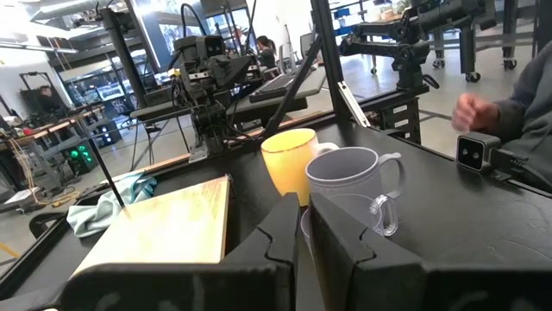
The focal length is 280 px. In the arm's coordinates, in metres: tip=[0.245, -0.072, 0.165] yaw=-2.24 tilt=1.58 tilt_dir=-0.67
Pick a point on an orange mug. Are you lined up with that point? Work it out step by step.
Orange mug: pixel (289, 160)
Spot straight below the gripper: below the picture
Gap right in the picture ≈ -0.017 m
Gap up in the picture ≈ 0.272 m
Picture right, in the arm's axes = (cos(yaw), sin(yaw)) = (cos(-2.24), sin(-2.24)) = (-0.620, -0.784)
Picture up, in the arm's axes = (-sin(yaw), cos(yaw)) = (0.784, -0.620)
Move = gap right × picture right + gap up × picture up = -0.017 × (-0.620, -0.784) + 0.272 × (0.784, -0.620) = (0.224, -0.155) m
New position = tip + move = (0.245, -0.072) + (0.224, -0.155) = (0.469, -0.227) m
Length of the move = √(0.224² + (-0.155)²) = 0.272 m
Lined up (within 0.02 m)? 0.272 ≥ 0.02, so no
